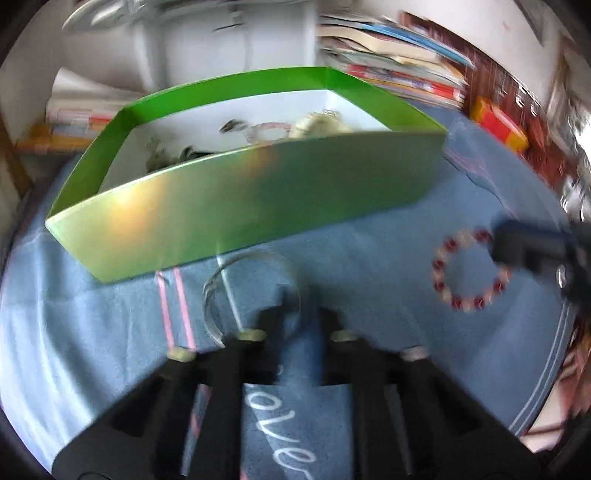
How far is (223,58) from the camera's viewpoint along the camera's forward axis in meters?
0.381

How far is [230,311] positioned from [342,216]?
0.324ft

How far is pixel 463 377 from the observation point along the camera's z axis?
92 millimetres

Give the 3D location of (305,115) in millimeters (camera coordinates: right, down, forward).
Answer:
(14, -159, 275)

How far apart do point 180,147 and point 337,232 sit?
212mm

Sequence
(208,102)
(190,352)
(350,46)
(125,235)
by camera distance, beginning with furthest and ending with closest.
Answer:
(350,46), (208,102), (125,235), (190,352)

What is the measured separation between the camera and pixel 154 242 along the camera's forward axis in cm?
11.5

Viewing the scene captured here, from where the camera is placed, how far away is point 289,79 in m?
0.243

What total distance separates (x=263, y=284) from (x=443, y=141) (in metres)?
0.161

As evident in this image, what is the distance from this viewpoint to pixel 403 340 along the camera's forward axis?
113 millimetres

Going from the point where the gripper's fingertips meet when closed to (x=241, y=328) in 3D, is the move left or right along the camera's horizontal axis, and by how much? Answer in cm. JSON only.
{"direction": "left", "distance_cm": 3.0}

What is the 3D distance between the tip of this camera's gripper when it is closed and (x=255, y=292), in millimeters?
24

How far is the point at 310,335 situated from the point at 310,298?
0.073 feet

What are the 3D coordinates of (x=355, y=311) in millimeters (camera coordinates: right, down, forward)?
(36, 46, 126)

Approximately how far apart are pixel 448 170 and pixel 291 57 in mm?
452

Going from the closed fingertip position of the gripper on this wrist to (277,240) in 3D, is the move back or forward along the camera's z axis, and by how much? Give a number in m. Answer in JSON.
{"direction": "forward", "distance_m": 0.025}

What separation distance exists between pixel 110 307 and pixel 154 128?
0.710ft

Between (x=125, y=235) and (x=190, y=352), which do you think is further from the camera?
(x=125, y=235)

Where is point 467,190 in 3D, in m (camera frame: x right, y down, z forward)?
(0.197, -0.050, 0.202)

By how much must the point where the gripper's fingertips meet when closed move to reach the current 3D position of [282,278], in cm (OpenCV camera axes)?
(-0.8, -0.8, 0.9)

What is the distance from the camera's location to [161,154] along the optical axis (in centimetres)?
21.7

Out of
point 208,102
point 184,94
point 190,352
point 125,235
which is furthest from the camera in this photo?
point 208,102

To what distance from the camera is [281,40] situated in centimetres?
38.6

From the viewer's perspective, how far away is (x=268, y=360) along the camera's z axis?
7.4cm

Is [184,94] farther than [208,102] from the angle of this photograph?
No

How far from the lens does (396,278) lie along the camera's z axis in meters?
0.139
